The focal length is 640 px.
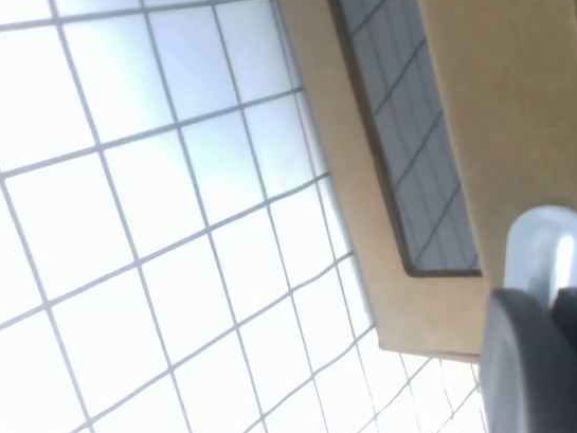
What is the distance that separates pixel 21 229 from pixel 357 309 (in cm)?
20.5

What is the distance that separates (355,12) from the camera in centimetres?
32.2

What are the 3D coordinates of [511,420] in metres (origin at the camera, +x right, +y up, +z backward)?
(0.036, -0.033, -0.104)

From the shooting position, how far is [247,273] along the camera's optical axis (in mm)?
313

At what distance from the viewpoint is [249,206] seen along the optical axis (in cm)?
31.7

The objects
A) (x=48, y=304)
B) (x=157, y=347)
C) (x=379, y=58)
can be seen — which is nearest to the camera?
(x=48, y=304)

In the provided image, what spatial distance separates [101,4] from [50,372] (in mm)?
146

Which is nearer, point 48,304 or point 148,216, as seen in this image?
point 48,304

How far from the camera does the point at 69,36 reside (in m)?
0.252

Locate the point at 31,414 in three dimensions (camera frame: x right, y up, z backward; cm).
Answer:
(-9.1, -7.1, -23.0)

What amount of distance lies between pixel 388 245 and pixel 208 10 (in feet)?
0.508

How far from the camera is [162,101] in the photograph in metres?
0.282

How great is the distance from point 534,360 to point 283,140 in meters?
0.260

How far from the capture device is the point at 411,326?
360 mm

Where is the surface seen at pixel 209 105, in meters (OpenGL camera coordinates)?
(-0.037, 0.053, -0.302)

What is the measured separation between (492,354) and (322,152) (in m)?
0.251

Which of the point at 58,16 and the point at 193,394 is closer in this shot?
the point at 58,16

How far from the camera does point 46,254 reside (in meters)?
0.238

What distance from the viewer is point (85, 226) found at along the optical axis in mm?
251

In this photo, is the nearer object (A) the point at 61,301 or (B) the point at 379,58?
(A) the point at 61,301

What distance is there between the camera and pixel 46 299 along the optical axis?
0.778 ft

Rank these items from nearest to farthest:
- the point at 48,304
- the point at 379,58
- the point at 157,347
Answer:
the point at 48,304 → the point at 157,347 → the point at 379,58

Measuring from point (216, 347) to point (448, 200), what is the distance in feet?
0.448
